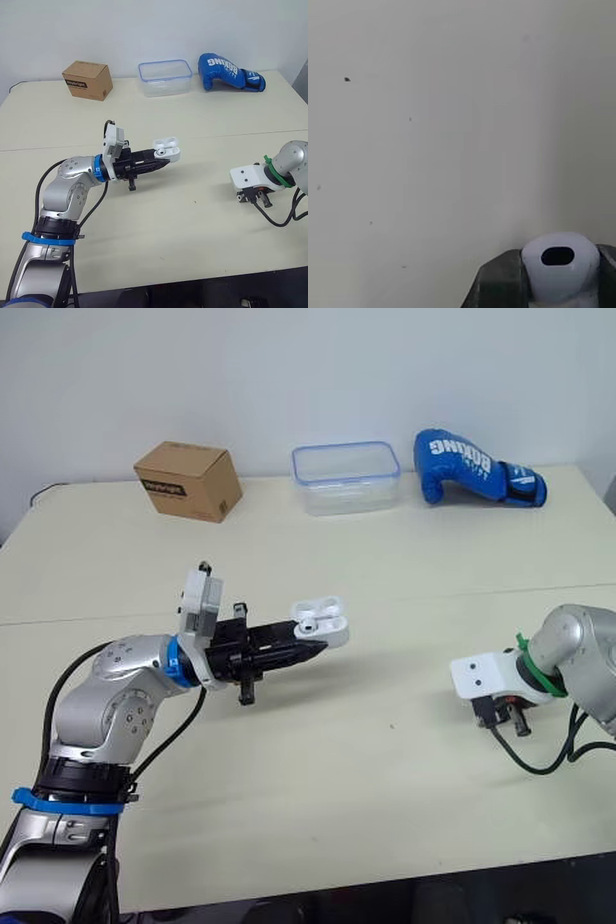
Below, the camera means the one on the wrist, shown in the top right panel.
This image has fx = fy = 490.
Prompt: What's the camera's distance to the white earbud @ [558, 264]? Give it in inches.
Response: 3 inches

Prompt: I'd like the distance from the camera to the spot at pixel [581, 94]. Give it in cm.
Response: 10 centimeters

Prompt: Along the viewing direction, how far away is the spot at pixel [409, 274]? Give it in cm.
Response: 10 centimeters

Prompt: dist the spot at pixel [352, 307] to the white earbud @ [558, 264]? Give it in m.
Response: 0.05 meters

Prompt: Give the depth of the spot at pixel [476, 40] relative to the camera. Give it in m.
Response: 0.10 meters

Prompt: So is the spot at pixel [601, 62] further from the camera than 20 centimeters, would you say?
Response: no

